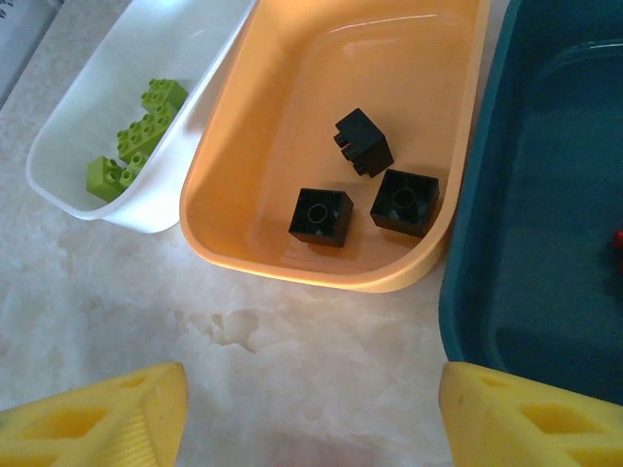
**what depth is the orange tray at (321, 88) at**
approx. 12.2 inches

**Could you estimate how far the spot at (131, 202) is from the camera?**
approx. 10.5 inches

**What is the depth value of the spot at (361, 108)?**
approx. 11.3 inches

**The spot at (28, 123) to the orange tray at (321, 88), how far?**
approx. 16.9 inches

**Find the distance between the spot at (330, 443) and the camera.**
approx. 8.4 inches

